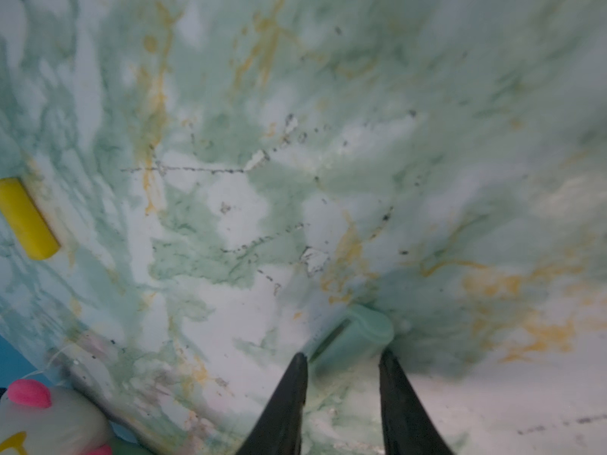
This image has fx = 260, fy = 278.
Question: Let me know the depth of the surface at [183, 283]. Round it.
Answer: About 0.14 m.

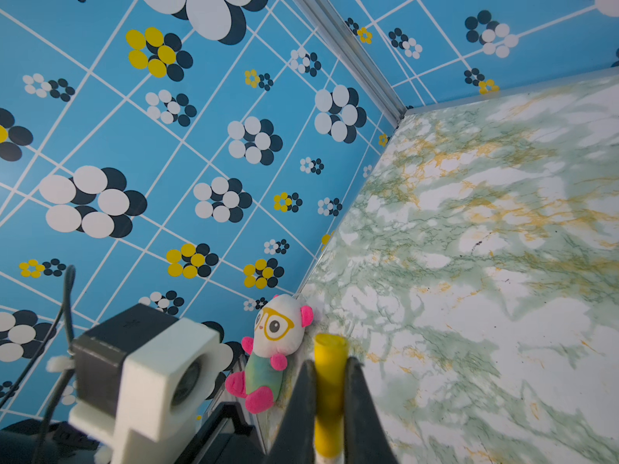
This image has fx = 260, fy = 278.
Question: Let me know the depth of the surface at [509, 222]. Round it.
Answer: About 0.32 m.

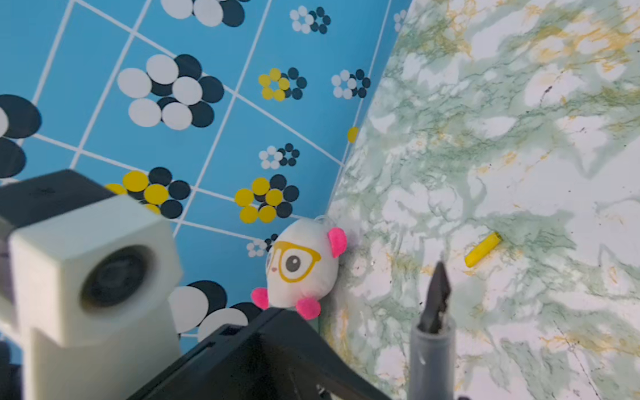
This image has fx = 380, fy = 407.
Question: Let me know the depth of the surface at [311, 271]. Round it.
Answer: About 0.50 m.

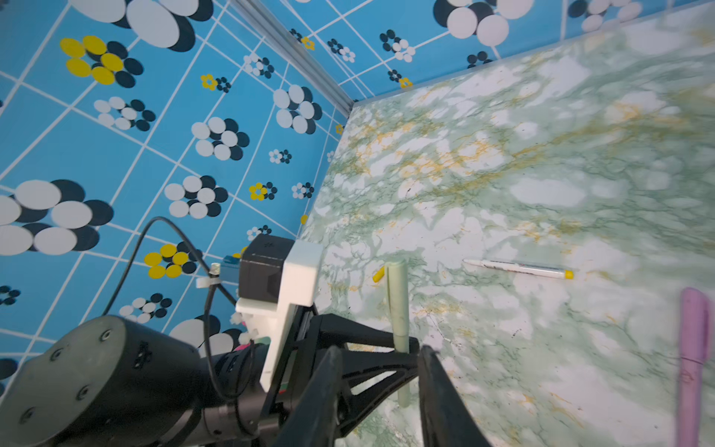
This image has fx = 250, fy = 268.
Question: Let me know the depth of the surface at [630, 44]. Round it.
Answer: About 0.34 m.

